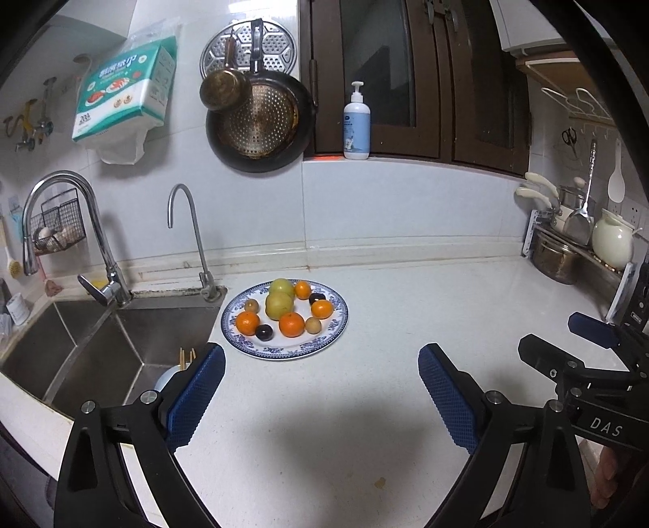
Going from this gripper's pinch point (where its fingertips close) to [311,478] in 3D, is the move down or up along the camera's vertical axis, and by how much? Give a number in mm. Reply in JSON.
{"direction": "down", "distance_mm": 169}

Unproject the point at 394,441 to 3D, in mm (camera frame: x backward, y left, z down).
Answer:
(-223, -81, 183)

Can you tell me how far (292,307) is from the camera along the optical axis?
419 millimetres

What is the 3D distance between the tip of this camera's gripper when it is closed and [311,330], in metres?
0.259

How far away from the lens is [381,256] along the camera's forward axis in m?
0.600

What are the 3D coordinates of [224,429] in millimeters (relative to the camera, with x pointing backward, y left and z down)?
(-236, 114, 180)

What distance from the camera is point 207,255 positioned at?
56.2cm

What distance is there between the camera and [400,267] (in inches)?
23.16

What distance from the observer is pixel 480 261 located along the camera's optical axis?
0.608 metres

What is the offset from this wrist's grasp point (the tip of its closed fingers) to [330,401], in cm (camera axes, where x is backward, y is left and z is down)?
(-14.9, -1.1, 11.9)

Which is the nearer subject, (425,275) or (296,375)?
(296,375)

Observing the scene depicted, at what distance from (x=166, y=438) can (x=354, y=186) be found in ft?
1.796

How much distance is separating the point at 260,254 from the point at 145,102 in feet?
1.412

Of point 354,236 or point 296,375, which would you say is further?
point 354,236

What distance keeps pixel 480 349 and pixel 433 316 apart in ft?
0.364

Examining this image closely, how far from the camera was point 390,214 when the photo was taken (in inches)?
22.22

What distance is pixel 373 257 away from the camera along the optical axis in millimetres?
599

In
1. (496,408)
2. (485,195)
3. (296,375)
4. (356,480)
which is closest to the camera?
(496,408)

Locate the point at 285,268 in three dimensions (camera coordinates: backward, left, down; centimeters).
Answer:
(-59.2, 8.7, -1.8)

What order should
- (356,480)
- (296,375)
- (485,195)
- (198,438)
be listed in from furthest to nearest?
(485,195) → (296,375) → (198,438) → (356,480)

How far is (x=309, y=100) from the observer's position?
0.404m

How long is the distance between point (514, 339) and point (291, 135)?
0.564m

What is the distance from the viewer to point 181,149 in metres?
0.436

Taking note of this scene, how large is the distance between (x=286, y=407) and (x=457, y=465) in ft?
0.706

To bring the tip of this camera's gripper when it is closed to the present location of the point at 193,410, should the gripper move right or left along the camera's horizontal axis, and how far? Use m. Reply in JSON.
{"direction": "left", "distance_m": 0.046}

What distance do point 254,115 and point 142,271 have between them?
1.616 ft

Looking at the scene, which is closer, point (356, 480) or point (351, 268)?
point (356, 480)
